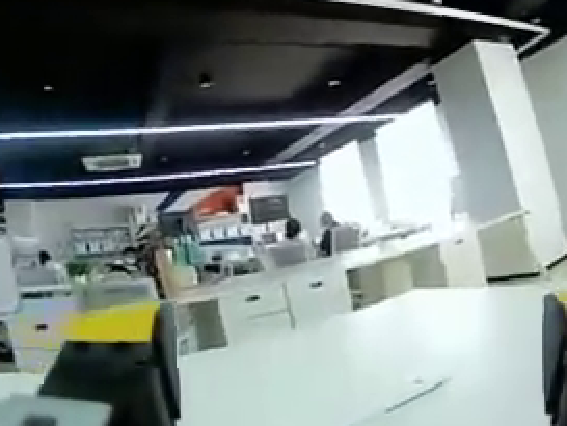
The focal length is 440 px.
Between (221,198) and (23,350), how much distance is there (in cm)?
376.6

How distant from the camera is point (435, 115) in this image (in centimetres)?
513.3

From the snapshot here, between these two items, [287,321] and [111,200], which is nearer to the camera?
[287,321]

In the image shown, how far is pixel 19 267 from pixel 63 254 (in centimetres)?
68.6

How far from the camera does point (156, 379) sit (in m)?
0.088

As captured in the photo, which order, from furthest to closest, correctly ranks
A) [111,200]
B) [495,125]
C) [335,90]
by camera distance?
1. [111,200]
2. [335,90]
3. [495,125]

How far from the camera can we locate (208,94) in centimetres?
438.0

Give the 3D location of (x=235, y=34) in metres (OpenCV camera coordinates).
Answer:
(-0.416, -1.414, 3.320)

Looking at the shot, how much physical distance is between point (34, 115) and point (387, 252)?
3.617 meters

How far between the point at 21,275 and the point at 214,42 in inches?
160.49

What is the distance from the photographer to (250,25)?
10.611ft

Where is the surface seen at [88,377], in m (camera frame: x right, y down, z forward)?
(-0.041, 0.036, 0.082)

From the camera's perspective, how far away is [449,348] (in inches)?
26.65

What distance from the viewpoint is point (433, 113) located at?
203.62 inches

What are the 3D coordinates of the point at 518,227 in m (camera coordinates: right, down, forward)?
(2.186, 0.232, 3.748)

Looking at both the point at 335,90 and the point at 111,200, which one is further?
the point at 111,200

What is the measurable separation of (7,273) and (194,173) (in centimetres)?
384.8

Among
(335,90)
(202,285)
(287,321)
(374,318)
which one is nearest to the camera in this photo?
(374,318)

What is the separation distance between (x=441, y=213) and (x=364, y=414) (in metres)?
5.007

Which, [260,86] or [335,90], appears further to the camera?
[335,90]

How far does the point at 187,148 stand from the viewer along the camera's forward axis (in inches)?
218.27

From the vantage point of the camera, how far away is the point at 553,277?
3.349 metres

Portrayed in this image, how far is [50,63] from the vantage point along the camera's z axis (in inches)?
124.23
